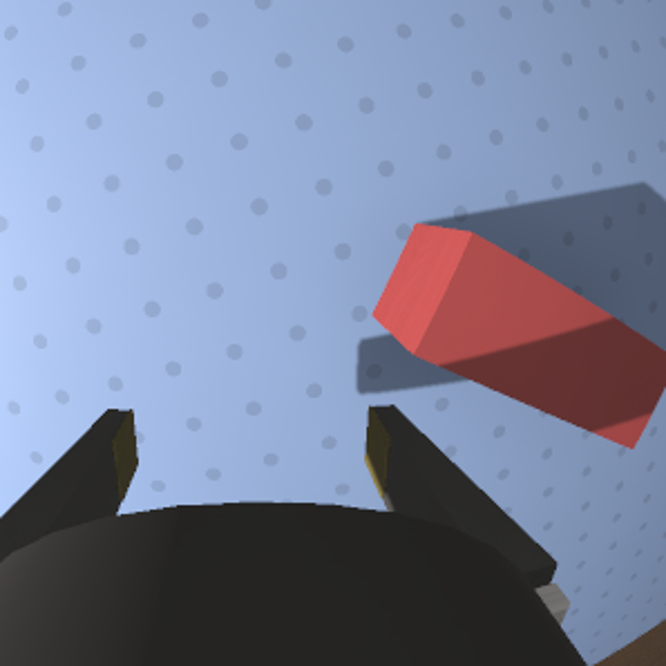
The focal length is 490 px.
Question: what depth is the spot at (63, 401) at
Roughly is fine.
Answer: Seen from the camera, the spot at (63, 401) lies at a depth of 6 inches.

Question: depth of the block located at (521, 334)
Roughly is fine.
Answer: The block located at (521, 334) has a depth from the camera of 5 inches.

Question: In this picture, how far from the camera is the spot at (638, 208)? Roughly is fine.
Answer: Relative to the camera, the spot at (638, 208) sits at a depth of 7 inches.

